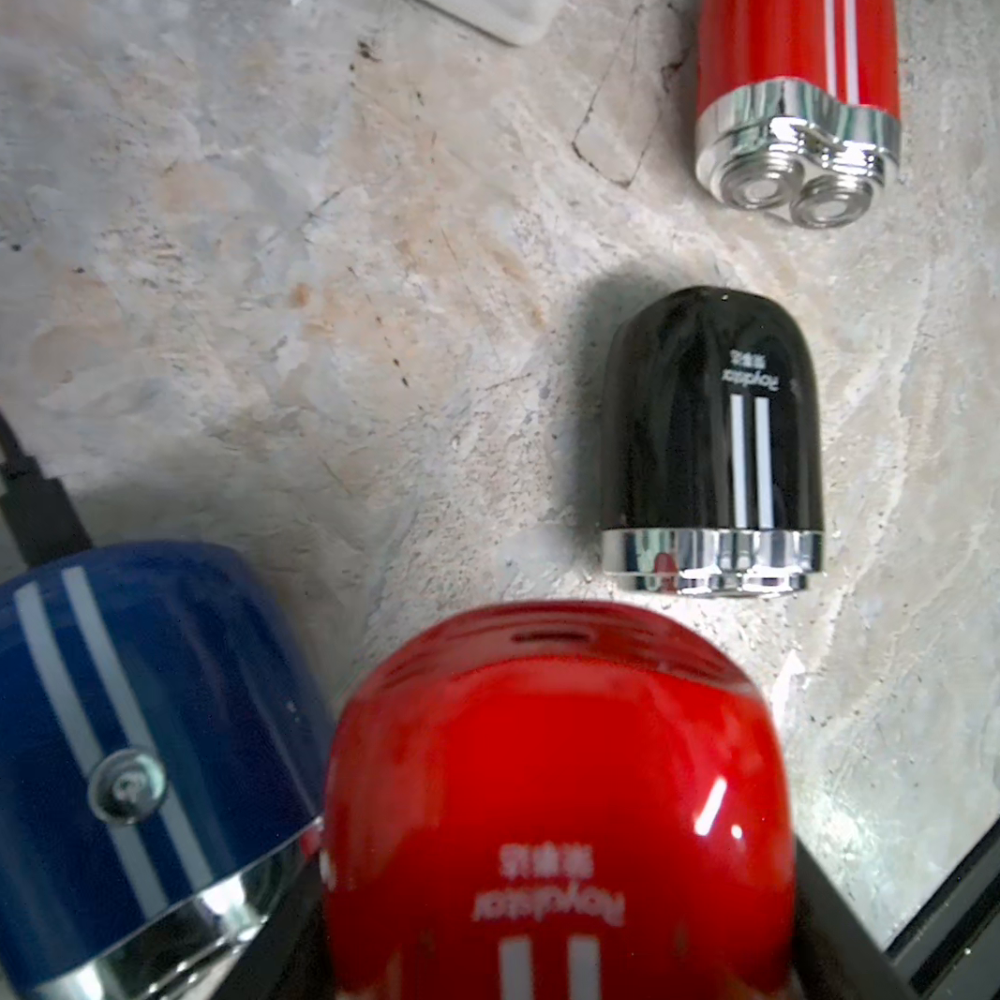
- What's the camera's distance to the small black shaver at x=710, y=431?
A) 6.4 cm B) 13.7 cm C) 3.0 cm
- B
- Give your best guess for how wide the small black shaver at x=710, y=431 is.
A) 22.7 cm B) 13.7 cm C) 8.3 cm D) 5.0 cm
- D
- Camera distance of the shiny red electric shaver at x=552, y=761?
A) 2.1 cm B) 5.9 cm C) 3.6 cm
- B
